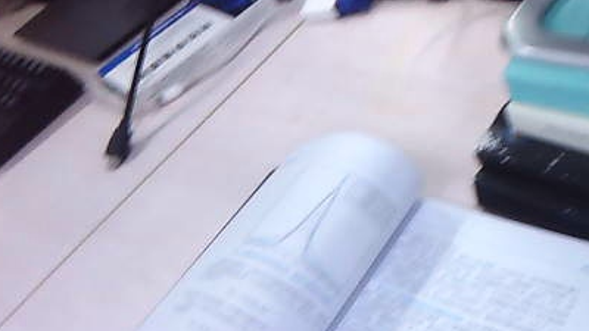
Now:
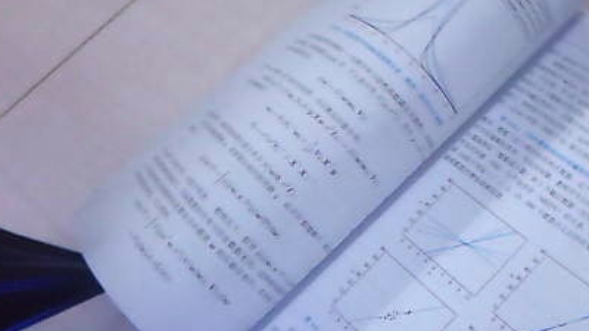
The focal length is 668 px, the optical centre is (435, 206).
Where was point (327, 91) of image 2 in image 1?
[235, 299]
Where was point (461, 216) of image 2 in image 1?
out of view
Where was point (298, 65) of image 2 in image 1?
[211, 284]
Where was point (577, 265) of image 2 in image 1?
out of view
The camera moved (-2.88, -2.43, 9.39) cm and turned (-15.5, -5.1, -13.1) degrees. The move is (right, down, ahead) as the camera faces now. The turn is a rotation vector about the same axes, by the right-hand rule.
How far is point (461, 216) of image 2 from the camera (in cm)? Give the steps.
Match in image 1: out of view, so can't triangulate
Estimated depth ≈ 31.1 cm
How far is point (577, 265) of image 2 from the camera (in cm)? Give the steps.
Match in image 1: out of view, so can't triangulate
Estimated depth ≈ 28.6 cm
